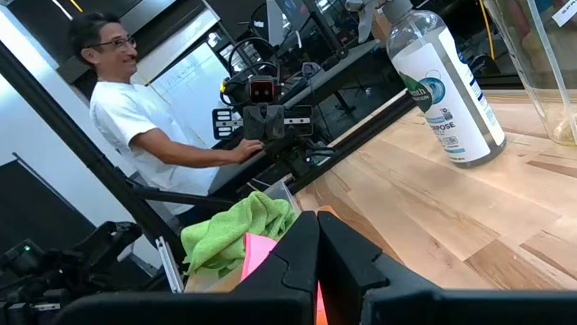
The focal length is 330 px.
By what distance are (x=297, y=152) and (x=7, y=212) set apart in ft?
8.030

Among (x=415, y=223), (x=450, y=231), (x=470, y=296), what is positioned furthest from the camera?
(x=415, y=223)

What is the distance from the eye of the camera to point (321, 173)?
2.552ft

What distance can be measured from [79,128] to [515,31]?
792 mm

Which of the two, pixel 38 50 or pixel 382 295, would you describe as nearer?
pixel 382 295

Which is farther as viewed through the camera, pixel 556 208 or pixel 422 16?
pixel 422 16

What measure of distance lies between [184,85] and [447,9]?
244.9 centimetres

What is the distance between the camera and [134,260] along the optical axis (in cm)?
209.1

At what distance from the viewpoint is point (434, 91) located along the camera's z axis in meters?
0.391

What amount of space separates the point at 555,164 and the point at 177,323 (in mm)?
424

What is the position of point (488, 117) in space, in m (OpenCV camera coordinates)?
(0.248, -0.056, 0.401)

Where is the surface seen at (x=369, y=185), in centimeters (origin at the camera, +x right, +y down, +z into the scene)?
(14.3, 4.1, 57.1)

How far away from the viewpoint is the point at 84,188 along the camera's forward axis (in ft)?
9.554

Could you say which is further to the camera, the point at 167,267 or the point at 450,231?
the point at 167,267

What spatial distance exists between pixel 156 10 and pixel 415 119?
3.113 metres

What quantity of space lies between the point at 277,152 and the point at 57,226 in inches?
96.06

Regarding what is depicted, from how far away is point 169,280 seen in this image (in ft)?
2.369

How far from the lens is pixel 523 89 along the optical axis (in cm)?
51.6

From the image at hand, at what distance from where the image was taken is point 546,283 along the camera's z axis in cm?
24.4

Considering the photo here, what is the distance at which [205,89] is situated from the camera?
3388 mm

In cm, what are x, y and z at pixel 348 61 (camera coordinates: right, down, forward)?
(20.6, -34.7, 112.1)

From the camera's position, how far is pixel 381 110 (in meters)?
0.870

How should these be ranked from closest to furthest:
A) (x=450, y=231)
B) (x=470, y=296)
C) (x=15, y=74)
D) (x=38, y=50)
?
(x=470, y=296), (x=450, y=231), (x=15, y=74), (x=38, y=50)
